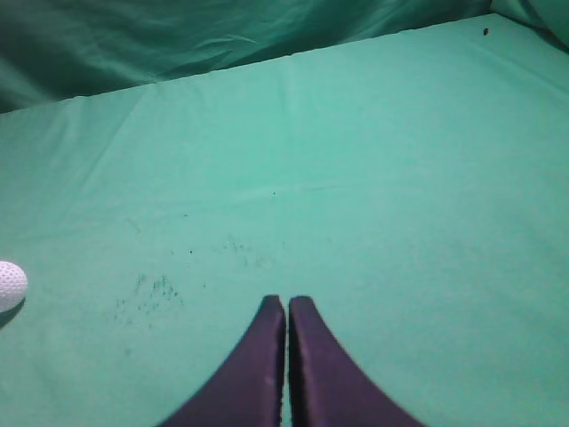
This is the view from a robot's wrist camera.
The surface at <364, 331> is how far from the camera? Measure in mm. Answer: About 268 mm
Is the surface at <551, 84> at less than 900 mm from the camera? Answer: Yes
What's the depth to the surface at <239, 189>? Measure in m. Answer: About 0.42 m
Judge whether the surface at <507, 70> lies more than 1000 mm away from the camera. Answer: No
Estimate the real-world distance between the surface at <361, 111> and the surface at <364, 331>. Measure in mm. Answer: About 282 mm
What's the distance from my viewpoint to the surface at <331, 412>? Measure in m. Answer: About 0.07 m
